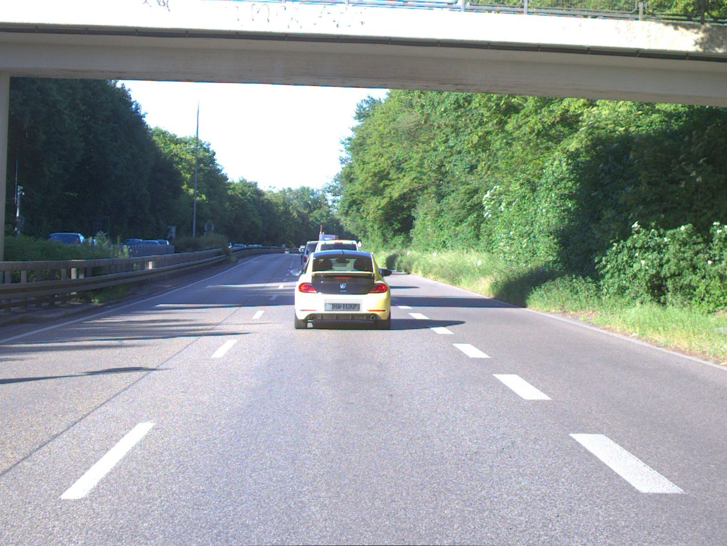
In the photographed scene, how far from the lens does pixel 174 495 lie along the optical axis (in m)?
9.79

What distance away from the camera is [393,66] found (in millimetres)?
32696

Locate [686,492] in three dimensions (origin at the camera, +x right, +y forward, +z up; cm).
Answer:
(209, 1007, -141)

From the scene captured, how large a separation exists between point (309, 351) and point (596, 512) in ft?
45.7

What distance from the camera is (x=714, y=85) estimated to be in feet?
108

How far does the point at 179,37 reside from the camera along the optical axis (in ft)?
102

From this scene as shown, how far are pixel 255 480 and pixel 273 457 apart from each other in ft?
3.90

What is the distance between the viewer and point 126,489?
32.6 feet

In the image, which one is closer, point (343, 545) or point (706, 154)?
point (343, 545)

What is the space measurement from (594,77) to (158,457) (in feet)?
75.0

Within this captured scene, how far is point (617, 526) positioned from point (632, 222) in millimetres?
30083

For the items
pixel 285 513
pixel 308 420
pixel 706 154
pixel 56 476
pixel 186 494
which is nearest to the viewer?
pixel 285 513

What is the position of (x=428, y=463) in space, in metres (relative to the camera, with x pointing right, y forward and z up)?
(0.48, 11.40, -1.39)

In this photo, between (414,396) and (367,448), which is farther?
(414,396)

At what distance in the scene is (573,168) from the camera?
5034 cm

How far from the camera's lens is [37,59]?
3258 centimetres

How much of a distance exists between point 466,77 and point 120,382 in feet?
55.6

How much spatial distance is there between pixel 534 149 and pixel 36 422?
4203cm

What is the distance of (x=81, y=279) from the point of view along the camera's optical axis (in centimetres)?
3746

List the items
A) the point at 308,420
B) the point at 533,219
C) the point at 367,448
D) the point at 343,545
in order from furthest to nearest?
the point at 533,219 > the point at 308,420 > the point at 367,448 > the point at 343,545

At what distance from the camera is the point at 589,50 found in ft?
103

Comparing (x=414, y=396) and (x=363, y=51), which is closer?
(x=414, y=396)

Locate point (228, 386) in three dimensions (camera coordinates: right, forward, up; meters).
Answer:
(-1.48, 17.14, -1.25)
